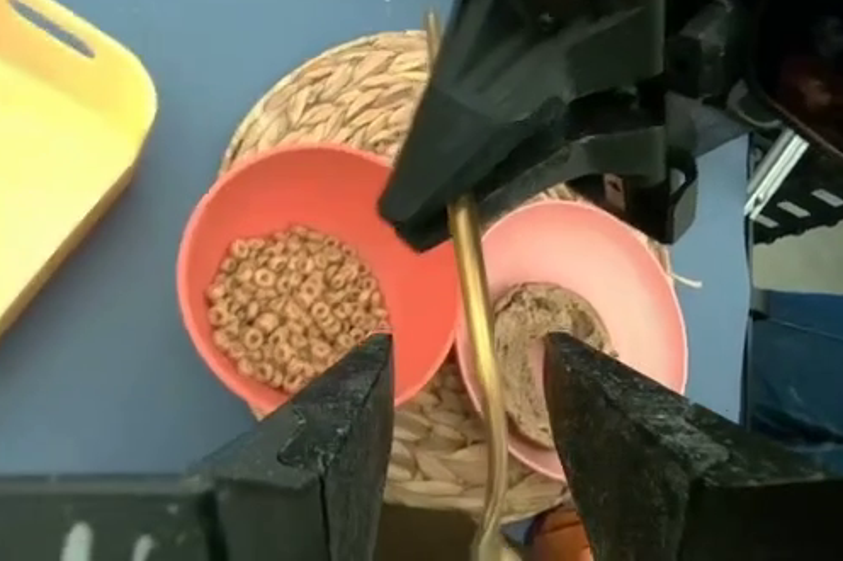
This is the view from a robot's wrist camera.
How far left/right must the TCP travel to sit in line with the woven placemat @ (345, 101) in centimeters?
left 7.3
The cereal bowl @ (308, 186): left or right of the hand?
left
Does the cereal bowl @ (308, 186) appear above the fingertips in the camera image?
yes
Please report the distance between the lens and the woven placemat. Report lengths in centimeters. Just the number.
39.7
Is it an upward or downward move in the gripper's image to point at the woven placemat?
up
